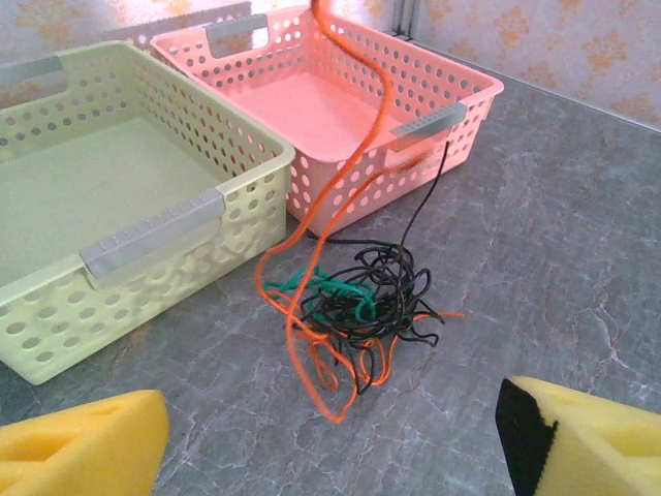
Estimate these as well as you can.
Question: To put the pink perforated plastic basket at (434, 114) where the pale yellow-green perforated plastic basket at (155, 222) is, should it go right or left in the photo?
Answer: left

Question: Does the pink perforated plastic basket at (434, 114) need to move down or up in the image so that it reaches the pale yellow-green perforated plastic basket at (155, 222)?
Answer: down

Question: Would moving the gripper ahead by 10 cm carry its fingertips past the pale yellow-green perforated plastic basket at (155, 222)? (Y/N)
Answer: N

